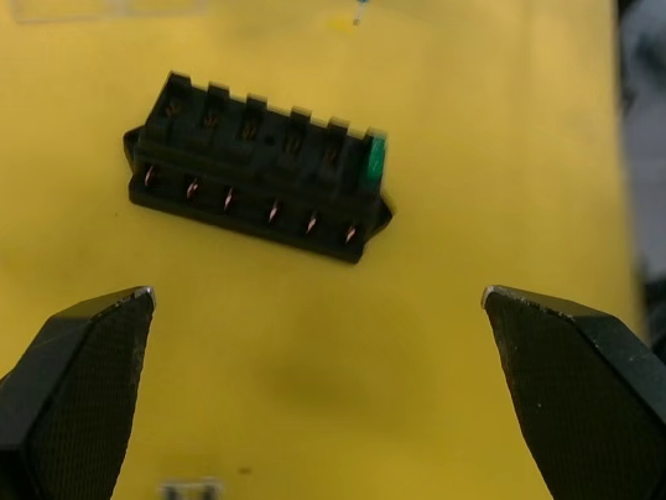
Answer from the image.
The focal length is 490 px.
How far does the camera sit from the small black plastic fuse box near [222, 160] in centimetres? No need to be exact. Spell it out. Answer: seventeen centimetres
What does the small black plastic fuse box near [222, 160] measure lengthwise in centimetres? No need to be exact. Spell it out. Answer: eleven centimetres
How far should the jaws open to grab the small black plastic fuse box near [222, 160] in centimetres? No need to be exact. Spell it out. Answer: five centimetres
